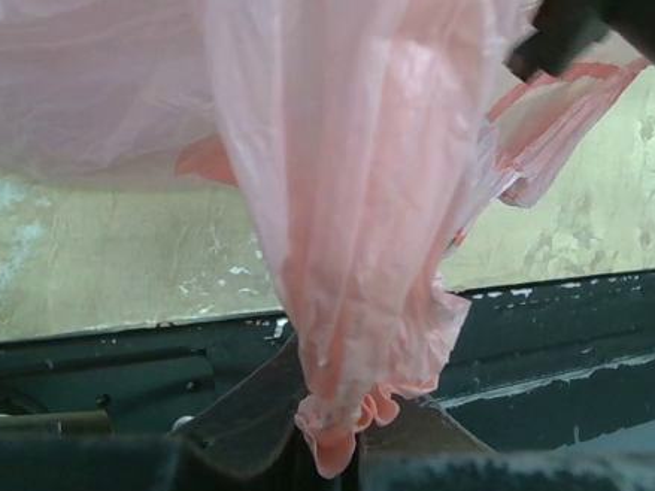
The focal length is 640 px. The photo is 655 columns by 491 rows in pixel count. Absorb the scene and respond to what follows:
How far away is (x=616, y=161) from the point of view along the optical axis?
44.9 centimetres

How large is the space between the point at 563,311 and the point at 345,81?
1.283ft

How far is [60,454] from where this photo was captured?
0.035 metres

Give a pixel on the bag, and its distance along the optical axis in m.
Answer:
[364,114], 0.078 m

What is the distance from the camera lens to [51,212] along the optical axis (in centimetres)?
28.7

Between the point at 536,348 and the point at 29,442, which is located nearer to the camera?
the point at 29,442

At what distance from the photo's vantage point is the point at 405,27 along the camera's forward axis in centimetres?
7.6

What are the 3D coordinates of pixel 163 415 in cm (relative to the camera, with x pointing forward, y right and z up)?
(30.9, -7.5, -7.8)

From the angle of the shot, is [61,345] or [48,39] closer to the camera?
[48,39]

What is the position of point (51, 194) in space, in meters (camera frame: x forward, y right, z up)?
(0.287, -0.119, 0.022)

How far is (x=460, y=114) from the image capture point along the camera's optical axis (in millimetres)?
80

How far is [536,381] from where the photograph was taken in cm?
41.7

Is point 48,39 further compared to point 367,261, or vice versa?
point 48,39

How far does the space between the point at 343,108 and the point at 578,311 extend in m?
0.401

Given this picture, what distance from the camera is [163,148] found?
0.297 m

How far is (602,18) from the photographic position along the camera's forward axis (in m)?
0.152

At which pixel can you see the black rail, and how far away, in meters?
[633, 354], 0.461 meters

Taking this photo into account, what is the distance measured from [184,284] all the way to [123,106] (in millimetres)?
88

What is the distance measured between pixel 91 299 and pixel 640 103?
1.299 feet
